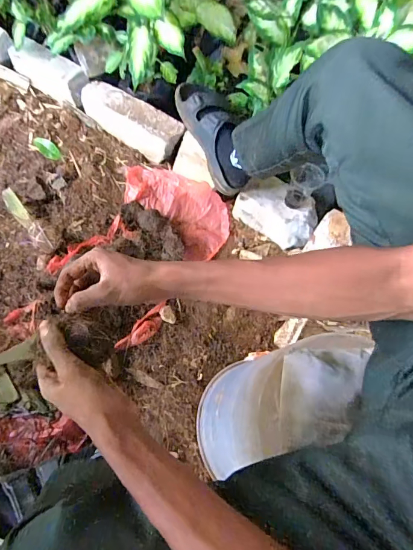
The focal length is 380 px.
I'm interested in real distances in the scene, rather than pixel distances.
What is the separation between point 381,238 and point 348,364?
178 millimetres

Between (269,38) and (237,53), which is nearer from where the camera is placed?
(269,38)

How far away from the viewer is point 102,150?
107.8 centimetres

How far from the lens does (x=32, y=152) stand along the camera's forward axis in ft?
3.545

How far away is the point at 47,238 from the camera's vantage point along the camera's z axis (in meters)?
0.927

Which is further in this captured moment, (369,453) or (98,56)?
(98,56)

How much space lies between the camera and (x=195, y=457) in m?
0.810

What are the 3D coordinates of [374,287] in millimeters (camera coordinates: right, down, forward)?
(159, 10, 407)

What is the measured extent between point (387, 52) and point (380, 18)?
0.494m

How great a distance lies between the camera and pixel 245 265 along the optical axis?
42.1 cm

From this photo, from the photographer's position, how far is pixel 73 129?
3.579 ft

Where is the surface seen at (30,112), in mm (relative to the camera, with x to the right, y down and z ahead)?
(-546, -497, 1085)

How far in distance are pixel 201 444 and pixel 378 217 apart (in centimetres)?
58.0

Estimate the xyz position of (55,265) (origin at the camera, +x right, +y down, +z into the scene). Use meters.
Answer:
(-0.398, -0.028, 0.934)

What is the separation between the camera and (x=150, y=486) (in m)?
0.319

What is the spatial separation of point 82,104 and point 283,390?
3.132 feet

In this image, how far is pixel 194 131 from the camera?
35.04 inches

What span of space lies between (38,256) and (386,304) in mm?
827

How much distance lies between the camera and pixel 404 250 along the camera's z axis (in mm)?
403

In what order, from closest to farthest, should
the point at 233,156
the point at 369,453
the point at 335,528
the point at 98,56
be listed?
the point at 335,528, the point at 369,453, the point at 233,156, the point at 98,56

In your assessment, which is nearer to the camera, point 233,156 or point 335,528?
point 335,528

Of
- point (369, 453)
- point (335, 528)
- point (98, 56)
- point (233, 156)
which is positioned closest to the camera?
point (335, 528)

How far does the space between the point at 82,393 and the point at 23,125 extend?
1043 mm
